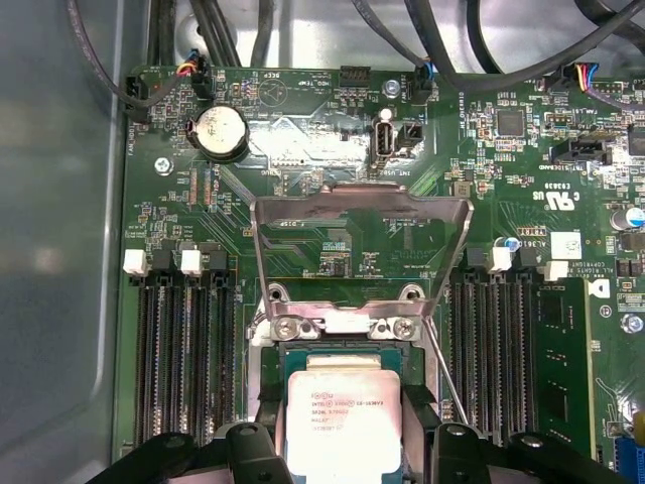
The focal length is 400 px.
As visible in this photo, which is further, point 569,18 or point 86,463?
point 569,18

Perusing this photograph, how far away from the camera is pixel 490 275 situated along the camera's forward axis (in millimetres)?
156

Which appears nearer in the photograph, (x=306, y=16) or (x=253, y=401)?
(x=253, y=401)

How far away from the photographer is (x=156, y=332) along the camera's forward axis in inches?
6.23

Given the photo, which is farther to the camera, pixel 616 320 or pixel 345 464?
pixel 616 320

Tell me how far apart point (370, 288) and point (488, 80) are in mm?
100

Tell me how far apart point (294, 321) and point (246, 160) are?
0.228ft

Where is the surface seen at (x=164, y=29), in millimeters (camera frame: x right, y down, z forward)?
(-75, -103, 187)

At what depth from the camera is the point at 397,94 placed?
0.17 meters

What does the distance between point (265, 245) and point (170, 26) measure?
0.12m

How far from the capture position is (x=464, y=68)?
18.9 centimetres

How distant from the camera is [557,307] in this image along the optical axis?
0.15m

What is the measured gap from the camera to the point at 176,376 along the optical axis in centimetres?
15.8

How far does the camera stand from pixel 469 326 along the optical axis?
0.16 meters

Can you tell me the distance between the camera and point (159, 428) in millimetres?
156

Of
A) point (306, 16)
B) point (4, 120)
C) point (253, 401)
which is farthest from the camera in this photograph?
point (306, 16)

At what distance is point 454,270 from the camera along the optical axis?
16.9 centimetres

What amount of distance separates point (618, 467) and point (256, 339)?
158 millimetres

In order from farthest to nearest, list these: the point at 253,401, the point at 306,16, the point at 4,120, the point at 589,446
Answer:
the point at 306,16
the point at 253,401
the point at 589,446
the point at 4,120

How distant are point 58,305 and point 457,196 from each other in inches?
6.04

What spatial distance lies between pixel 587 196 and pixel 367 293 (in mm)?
107

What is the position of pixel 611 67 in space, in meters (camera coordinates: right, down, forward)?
(0.140, -0.087, 0.191)

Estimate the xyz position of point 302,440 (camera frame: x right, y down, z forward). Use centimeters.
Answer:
(-0.7, 7.0, 14.4)
